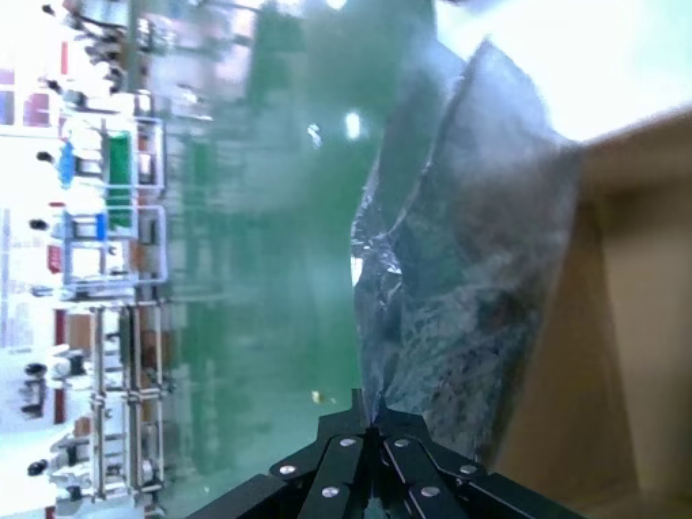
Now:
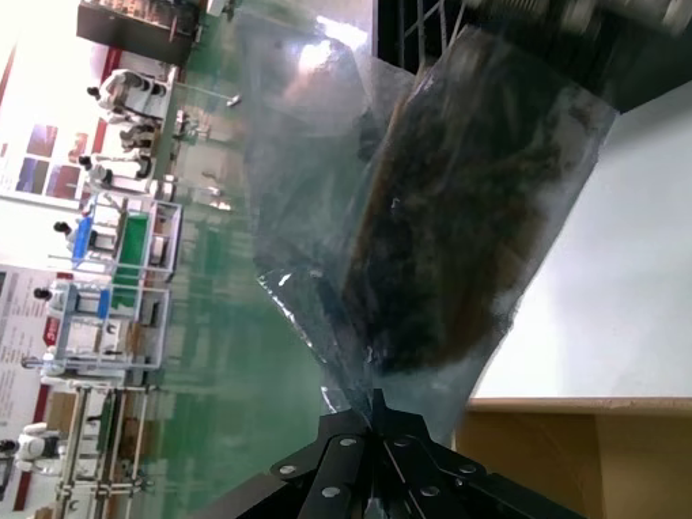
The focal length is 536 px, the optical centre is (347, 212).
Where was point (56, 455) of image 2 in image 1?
[83, 372]
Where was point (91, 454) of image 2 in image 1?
[116, 367]
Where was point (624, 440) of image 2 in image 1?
[627, 223]
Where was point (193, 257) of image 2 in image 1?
[182, 171]
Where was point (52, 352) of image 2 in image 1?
[59, 279]
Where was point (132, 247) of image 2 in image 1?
[119, 168]
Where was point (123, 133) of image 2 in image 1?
[87, 48]
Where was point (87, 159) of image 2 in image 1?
[55, 83]
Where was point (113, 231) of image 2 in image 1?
[97, 154]
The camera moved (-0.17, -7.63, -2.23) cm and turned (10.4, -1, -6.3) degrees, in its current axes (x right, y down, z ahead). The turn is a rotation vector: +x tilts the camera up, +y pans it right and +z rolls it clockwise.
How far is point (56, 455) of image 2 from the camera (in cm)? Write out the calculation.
Match in image 1: (83, 372)
Lens distortion: small
Corrected for the turn = (83, 372) rotated by (-10.4, 1, 6.3) degrees = (54, 451)
Shift in y = 451 - 455 = -4 px, too small to triangulate
Depth ≈ 591.4 cm
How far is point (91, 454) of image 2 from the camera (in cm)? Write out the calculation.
Match in image 1: (116, 367)
Lens distortion: small
Corrected for the turn = (116, 367) rotated by (-10.4, 1, 6.3) degrees = (90, 449)
Shift in y = 449 - 454 = -5 px, too small to triangulate
Depth ≈ 579.9 cm
